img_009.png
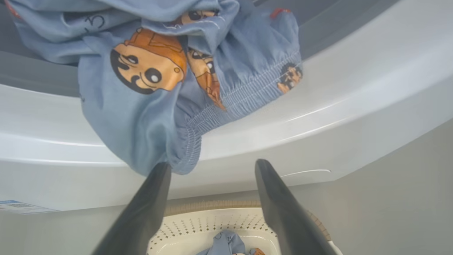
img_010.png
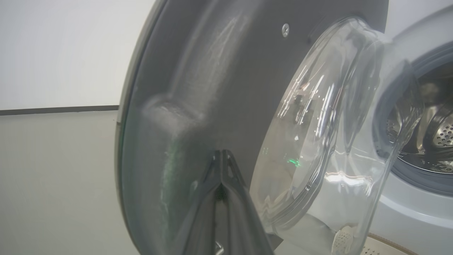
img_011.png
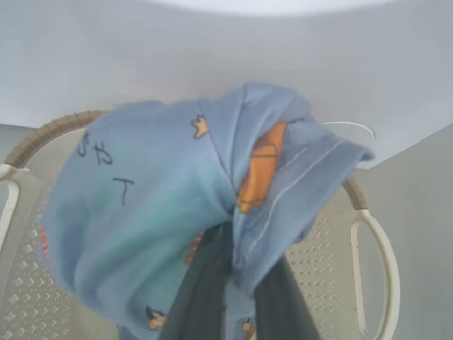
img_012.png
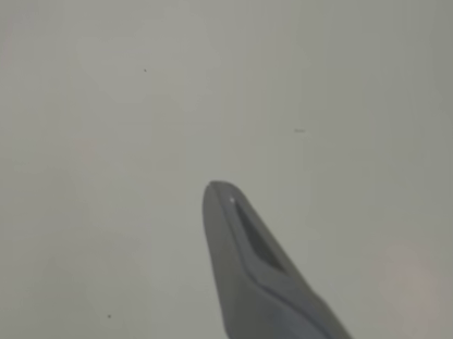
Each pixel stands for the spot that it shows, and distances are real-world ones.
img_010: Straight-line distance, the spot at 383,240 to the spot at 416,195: 6.2 inches.
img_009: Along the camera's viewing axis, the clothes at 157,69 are 4.5 inches out.
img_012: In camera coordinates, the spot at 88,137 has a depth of 16.7 inches.
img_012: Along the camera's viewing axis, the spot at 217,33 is 19.5 inches out.
